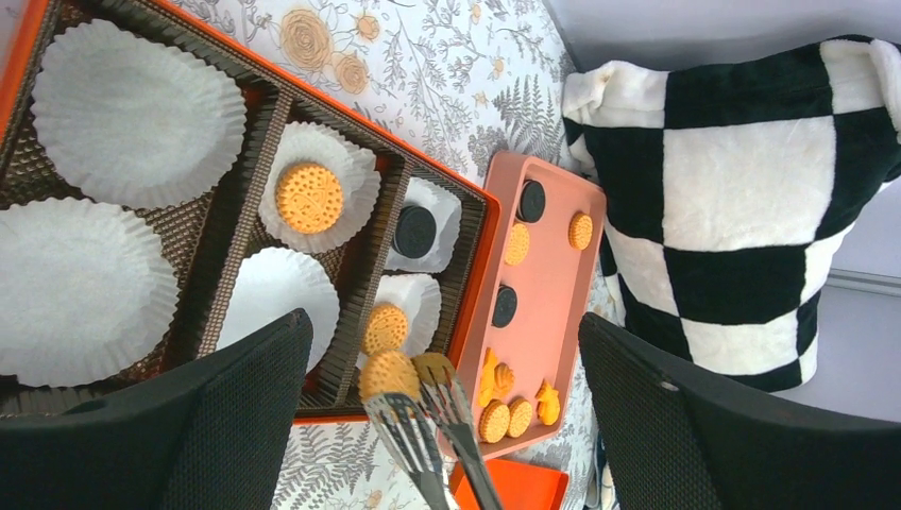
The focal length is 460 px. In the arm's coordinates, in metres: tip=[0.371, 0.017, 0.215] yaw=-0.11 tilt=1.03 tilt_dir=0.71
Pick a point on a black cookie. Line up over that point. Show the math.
Black cookie: at (414, 234)
Spot straight below the gripper: (230, 255)
Gap right in the picture ≈ 0.167 m
Gap up in the picture ≈ -0.008 m (measured parallel to the ground, though from here the point appears above the landing spot)
Picture right, in the arm's axes = (cos(yaw), sin(yaw)) = (cos(-0.11), sin(-0.11)) = (0.994, -0.110)
Picture up, in the arm's axes = (-sin(yaw), cos(yaw)) = (0.110, 0.994)
Move = gap right · picture right + gap up · picture up = 0.167 · (0.994, -0.110) + (-0.008) · (0.110, 0.994) = (0.165, -0.026) m
Goal = tip + move = (0.371, 0.017) + (0.165, -0.026) = (0.536, -0.009) m
Length of the move = √(0.165² + (-0.026)²) = 0.167 m
Lined up to begin with (within 0.02 m)? 0.167 ≥ 0.02, so no
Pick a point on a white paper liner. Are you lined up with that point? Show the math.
White paper liner: at (139, 111)
Spot straight below the gripper: (230, 255)
Gap right in the picture ≈ -0.027 m
Gap up in the picture ≈ 0.078 m
Picture right, in the arm's axes = (cos(yaw), sin(yaw)) = (cos(-0.11), sin(-0.11)) = (0.994, -0.110)
Picture up, in the arm's axes = (-sin(yaw), cos(yaw)) = (0.110, 0.994)
Move = gap right · picture right + gap up · picture up = -0.027 · (0.994, -0.110) + 0.078 · (0.110, 0.994) = (-0.018, 0.081) m
Goal = tip + move = (0.371, 0.017) + (-0.018, 0.081) = (0.353, 0.098) m
Length of the move = √((-0.018)² + 0.081²) = 0.083 m
Lined up (within 0.02 m)? 0.083 ≥ 0.02, so no
